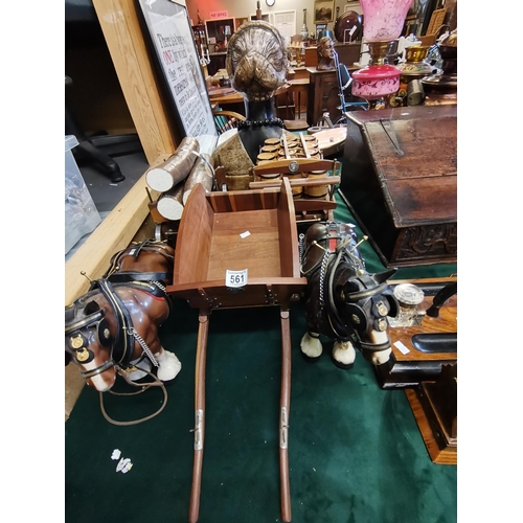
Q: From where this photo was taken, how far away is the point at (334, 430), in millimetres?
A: 441
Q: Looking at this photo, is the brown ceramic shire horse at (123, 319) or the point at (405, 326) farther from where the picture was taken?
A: point at (405, 326)
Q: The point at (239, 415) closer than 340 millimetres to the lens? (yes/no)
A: no
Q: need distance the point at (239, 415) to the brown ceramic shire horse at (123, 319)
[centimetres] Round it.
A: 21
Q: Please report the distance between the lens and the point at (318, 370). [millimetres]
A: 502
